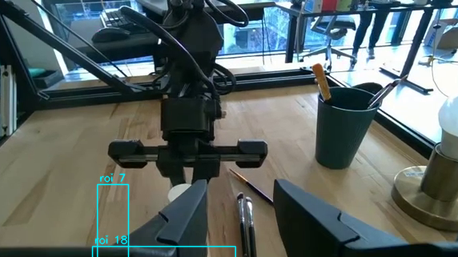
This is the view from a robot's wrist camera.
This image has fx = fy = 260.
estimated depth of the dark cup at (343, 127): 35.0 centimetres
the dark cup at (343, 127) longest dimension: 12.0 centimetres
